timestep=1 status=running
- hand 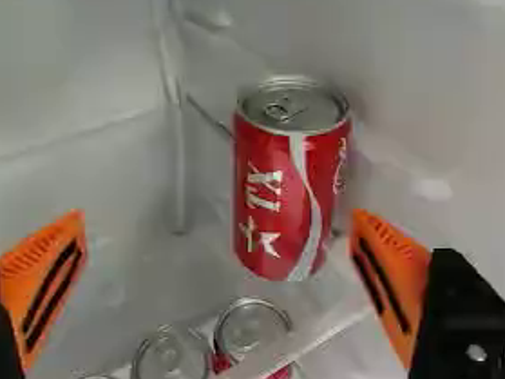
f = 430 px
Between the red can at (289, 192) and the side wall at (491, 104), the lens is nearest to the side wall.
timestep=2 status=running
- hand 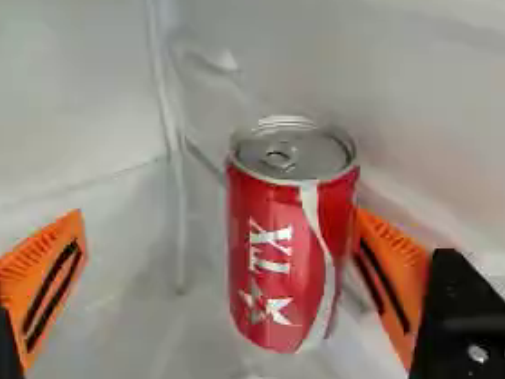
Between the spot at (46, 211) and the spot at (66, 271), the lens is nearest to the spot at (66, 271).
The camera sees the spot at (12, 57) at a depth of 28.4 centimeters.
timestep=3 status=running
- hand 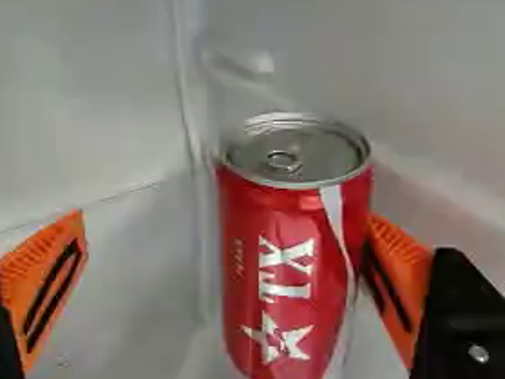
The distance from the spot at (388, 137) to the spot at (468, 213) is 4.3 centimeters.
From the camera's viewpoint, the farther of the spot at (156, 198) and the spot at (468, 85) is the spot at (156, 198).
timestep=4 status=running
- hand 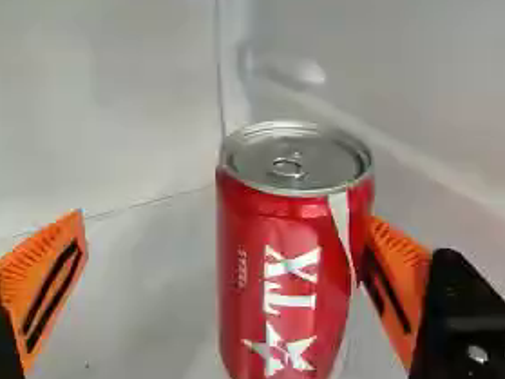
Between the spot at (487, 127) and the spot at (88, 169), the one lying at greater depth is the spot at (88, 169).
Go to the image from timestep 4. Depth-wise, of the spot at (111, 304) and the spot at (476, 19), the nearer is the spot at (476, 19).
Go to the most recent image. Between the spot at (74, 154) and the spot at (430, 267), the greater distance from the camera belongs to the spot at (74, 154).
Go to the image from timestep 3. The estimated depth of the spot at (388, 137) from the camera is 19.0 centimeters.
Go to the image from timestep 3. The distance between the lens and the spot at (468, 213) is 17.1 centimeters.
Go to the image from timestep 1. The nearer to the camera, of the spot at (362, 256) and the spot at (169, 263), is the spot at (362, 256).
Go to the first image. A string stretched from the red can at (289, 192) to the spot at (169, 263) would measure 28.9 centimeters.
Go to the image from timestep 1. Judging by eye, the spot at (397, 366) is 28.0 centimeters from the camera.
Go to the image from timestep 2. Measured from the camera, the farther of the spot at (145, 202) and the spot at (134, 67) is the spot at (145, 202).
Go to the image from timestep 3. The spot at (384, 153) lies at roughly 19.6 centimeters from the camera.
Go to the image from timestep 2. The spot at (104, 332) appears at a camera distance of 41.1 centimeters.
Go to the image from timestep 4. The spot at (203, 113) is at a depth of 32.3 centimeters.
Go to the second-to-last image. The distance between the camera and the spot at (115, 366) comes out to 37.7 centimeters.
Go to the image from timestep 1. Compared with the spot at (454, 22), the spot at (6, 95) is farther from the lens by 16.3 centimeters.
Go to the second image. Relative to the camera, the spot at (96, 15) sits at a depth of 30.5 centimeters.
